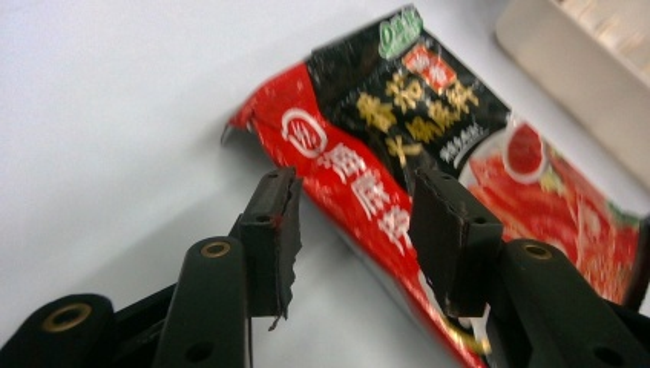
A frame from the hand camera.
<question>How far is the white counter at (115, 115) away from the pale tray at (569, 63) in inches?</question>
<answer>approx. 11.1 in</answer>
<question>What's nearer the camera in this picture, the pale tray at (569, 63) or the red-and-black sauce packet at (451, 154)?</question>
<answer>the red-and-black sauce packet</answer>
<question>Need depth of the white counter at (115, 115) from the camera. (in inches)</question>
<answer>approx. 6.5 in</answer>
<question>Estimate the distance between the camera and the spot at (391, 336). (in inches)</question>
<answer>approx. 6.1 in</answer>
<question>How far back from the lens is the spot at (523, 112) in inches?</question>
<answer>approx. 9.4 in</answer>
<question>How far away from the viewer does the spot at (152, 338) sit in inches?</question>
<answer>approx. 2.4 in</answer>
<question>How far from the camera would you say the spot at (587, 111) is in inches?</question>
<answer>approx. 9.3 in</answer>
<question>What's the distance to the spot at (410, 77) from the camera position in inches?</question>
<answer>approx. 7.5 in</answer>
